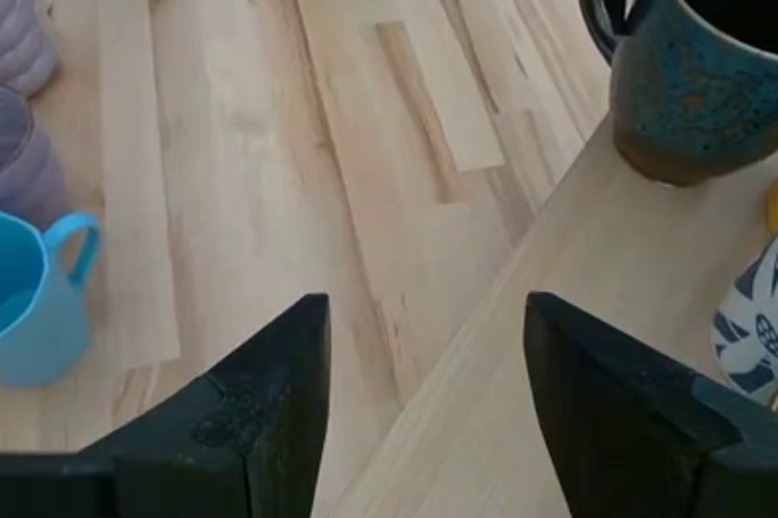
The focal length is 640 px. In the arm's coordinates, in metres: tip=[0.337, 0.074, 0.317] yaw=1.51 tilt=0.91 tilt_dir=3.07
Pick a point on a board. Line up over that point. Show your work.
Board: at (588, 272)
Going straight down, the gripper lands at: (392, 485)
Gap right in the image ≈ 0.101 m
Gap up in the image ≈ 0.100 m
Image right, in the arm's axes = (cos(yaw), sin(yaw)) = (cos(1.51), sin(1.51)) = (0.061, 0.998)
Image up, in the arm's axes = (-sin(yaw), cos(yaw)) = (-0.998, 0.061)
Move = gap right × image right + gap up × image up = 0.101 × (0.061, 0.998) + 0.100 × (-0.998, 0.061) = (-0.094, 0.107) m
Goal = tip + move = (0.337, 0.074) + (-0.094, 0.107) = (0.243, 0.181) m
Distance to move = √((-0.094)² + 0.107²) = 0.142 m
Lined up already (within 0.02 m)? 0.142 ≥ 0.02, so no
